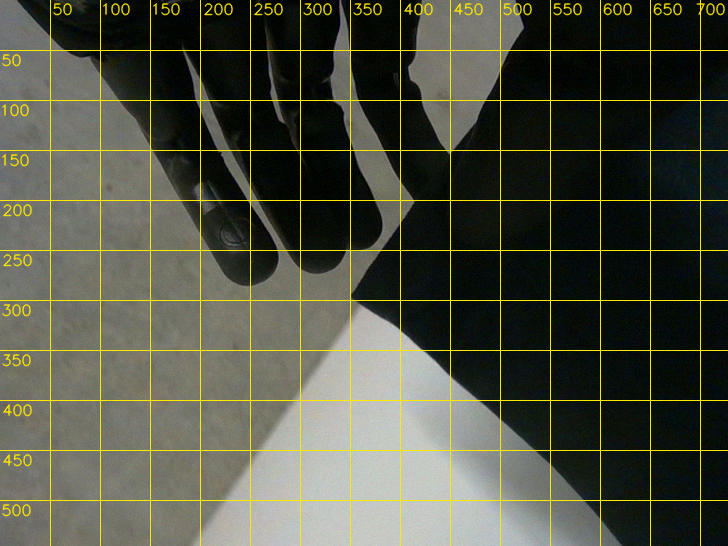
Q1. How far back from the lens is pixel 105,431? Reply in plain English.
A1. Depth: 50.5 cm.

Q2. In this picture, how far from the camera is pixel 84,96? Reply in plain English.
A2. Roughly 46.7 cm from the viewpoint.

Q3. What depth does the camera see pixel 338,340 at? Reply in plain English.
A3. Its depth is about 56.9 cm.

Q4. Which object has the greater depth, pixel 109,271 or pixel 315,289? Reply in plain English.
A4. The farther one is pixel 315,289.

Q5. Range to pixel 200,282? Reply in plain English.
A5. 52.1 cm or so.

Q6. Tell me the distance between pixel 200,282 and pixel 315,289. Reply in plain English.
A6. roughly 13.7 cm

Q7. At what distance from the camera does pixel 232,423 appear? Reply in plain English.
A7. Roughly 54.7 cm from the viewpoint.

